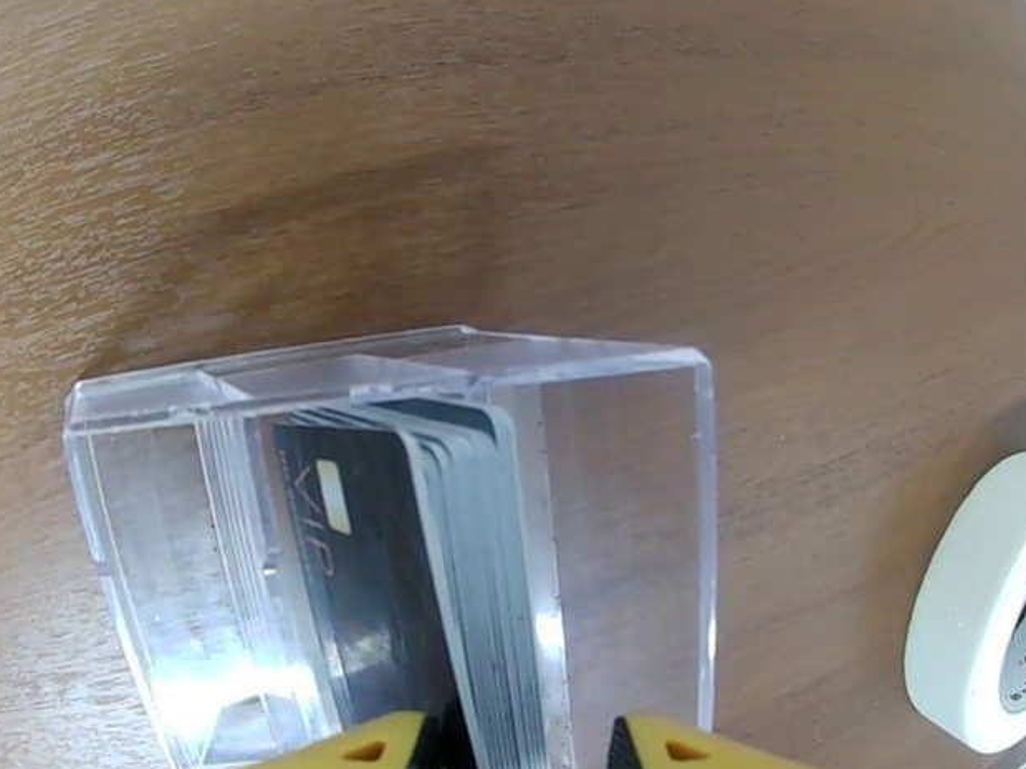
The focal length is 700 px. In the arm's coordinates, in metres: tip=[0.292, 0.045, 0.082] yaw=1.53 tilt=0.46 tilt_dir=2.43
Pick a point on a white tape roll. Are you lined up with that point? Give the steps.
White tape roll: pixel (1023, 568)
Going straight down, the gripper lands at: (562, 723)
Offset right in the image ≈ 0.173 m
Offset up in the image ≈ -0.026 m, ignoring height (the point only appears above the landing spot because of the viewpoint)
Image right, in the arm's axes = (cos(yaw), sin(yaw)) = (cos(1.53), sin(1.53)) = (0.041, 0.999)
Image up, in the arm's axes = (-sin(yaw), cos(yaw)) = (-0.999, 0.041)
Move = offset right × image right + offset up × image up = 0.173 × (0.041, 0.999) + (-0.026) × (-0.999, 0.041) = (0.033, 0.172) m
New position = tip + move = (0.292, 0.045) + (0.033, 0.172) = (0.325, 0.217) m
Length of the move = √(0.033² + 0.172²) = 0.175 m
Lined up (within 0.02 m)? 0.175 ≥ 0.02, so no
